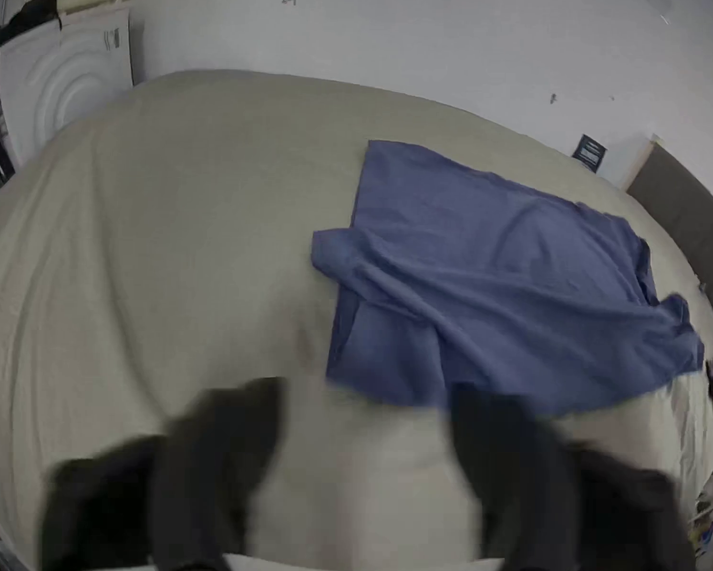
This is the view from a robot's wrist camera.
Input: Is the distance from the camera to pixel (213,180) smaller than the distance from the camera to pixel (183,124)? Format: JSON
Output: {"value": true}
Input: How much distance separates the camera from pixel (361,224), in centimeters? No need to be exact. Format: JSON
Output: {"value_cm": 25}
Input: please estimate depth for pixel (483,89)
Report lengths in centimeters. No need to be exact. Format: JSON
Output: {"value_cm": 70}
